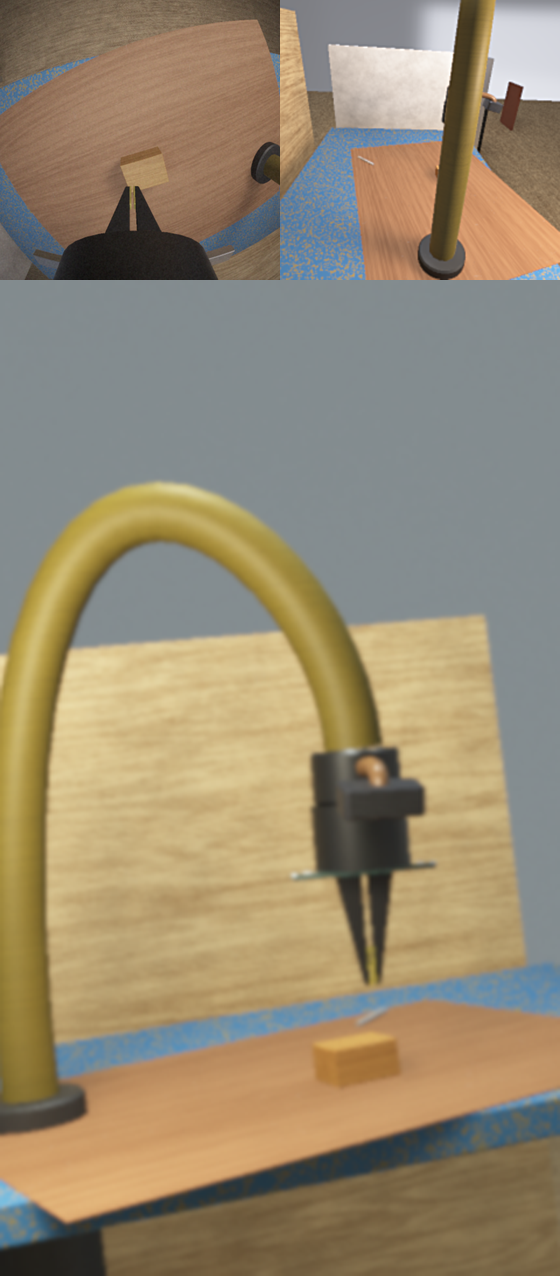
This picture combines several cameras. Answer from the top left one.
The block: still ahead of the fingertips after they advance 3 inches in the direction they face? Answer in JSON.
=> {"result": false}
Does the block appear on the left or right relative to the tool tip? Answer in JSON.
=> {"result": "right"}
